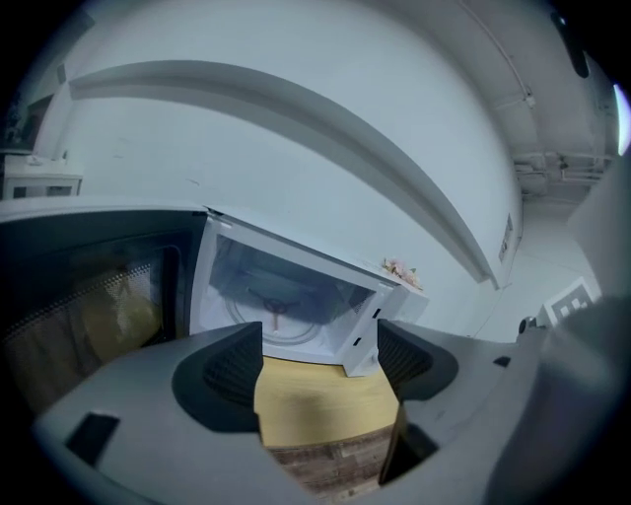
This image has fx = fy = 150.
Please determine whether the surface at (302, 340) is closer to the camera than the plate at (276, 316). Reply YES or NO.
YES
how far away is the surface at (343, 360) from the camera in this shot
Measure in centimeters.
Around 29.9 cm.
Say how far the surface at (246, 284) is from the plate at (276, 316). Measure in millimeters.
The distance is about 135 mm.
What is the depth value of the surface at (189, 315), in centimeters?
About 18.6 cm from the camera.
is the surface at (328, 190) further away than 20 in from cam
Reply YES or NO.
YES
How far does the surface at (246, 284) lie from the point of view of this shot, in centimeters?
Close to 39.9 cm.
